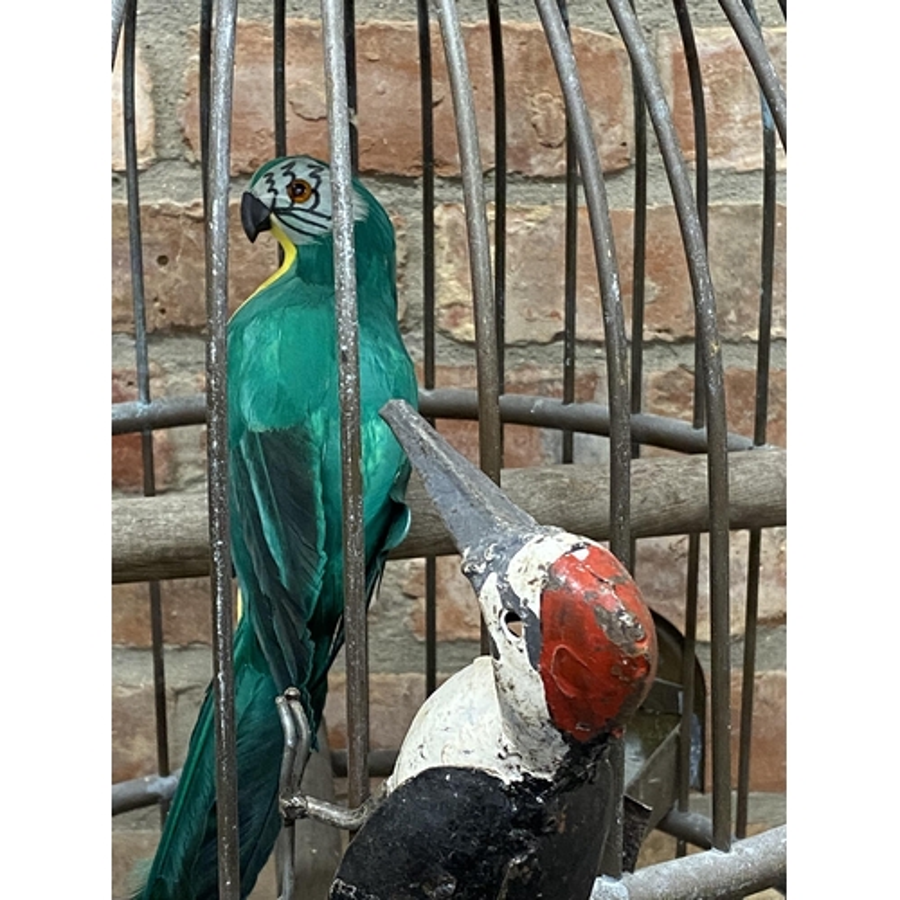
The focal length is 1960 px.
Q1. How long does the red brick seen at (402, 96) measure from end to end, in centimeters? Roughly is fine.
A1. 21 cm

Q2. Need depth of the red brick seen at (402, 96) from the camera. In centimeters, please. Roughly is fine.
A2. 94 cm

